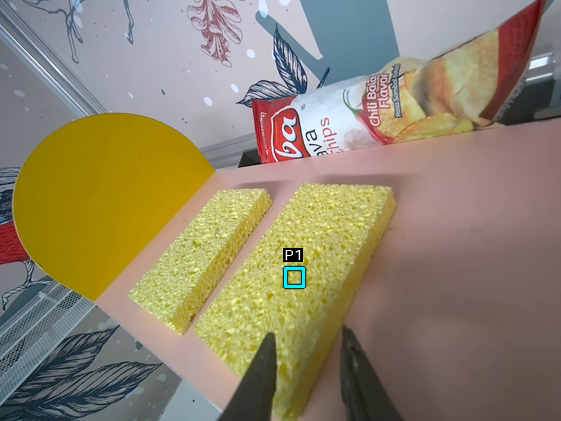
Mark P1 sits 1.6 in from the gripper's fingertips.
